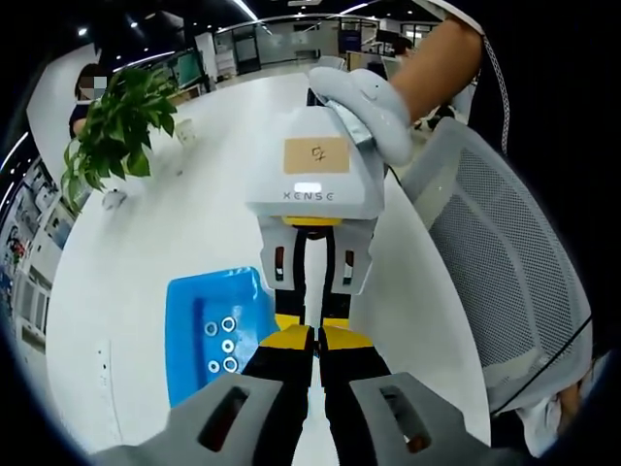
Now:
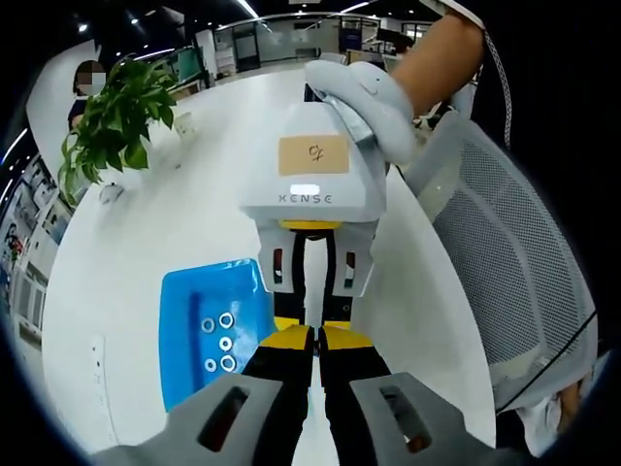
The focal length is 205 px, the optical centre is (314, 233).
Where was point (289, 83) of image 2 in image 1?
[290, 87]
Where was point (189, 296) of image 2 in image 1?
[193, 302]
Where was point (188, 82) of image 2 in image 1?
[189, 86]
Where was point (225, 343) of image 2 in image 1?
[227, 345]
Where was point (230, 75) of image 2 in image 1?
[230, 77]
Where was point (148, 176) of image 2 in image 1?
[151, 183]
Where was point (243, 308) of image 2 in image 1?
[244, 312]
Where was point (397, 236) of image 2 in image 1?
[392, 242]
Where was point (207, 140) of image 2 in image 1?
[207, 146]
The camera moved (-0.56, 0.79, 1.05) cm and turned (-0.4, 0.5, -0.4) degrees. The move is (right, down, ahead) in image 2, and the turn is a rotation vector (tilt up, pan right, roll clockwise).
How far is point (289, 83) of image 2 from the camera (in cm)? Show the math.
In image 1: (290, 87)
Lens distortion: too large to triangulate
Estimated depth ≈ 83.8 cm
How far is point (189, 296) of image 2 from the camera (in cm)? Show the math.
In image 1: (193, 302)
Lens distortion: too large to triangulate
Estimated depth ≈ 22.0 cm
